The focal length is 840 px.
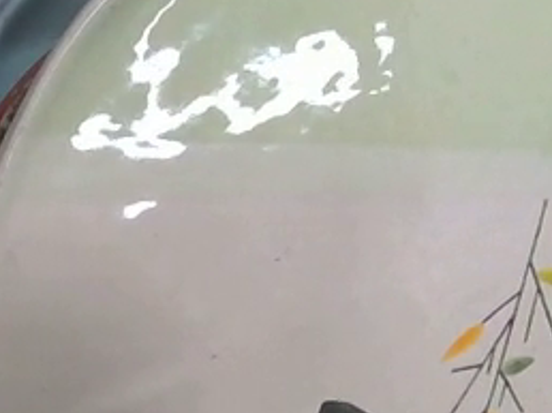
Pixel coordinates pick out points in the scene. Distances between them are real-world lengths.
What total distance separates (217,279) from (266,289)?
0.046ft

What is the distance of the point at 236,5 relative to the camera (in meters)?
0.165

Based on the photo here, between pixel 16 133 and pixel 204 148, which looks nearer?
pixel 16 133

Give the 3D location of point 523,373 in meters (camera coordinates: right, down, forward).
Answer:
(0.066, 0.046, 0.241)

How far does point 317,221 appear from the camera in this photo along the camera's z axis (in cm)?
19.3

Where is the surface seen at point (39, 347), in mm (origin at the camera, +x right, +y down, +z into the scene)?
(-43, 26, 150)

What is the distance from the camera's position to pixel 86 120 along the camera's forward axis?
0.492ft

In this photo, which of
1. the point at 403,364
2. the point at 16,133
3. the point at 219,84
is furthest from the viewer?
the point at 403,364

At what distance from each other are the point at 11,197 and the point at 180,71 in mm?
40

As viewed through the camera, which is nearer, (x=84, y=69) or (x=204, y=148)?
(x=84, y=69)

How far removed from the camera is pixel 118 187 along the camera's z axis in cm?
15.6

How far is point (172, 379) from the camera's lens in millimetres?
172

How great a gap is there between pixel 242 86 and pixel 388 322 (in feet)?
0.236

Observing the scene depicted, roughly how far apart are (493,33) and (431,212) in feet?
0.141

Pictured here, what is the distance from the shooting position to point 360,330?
203 millimetres

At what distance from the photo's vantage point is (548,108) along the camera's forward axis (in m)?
0.229

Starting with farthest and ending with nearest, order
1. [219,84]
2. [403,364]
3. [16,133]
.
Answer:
[403,364], [219,84], [16,133]

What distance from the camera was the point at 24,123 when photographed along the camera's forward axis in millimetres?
141

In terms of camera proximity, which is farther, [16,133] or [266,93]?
[266,93]

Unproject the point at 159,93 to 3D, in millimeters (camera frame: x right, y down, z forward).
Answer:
(-22, -21, 158)

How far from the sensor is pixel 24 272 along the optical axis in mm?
146

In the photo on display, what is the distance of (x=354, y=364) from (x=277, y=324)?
2.7cm

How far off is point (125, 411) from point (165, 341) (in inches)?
0.66
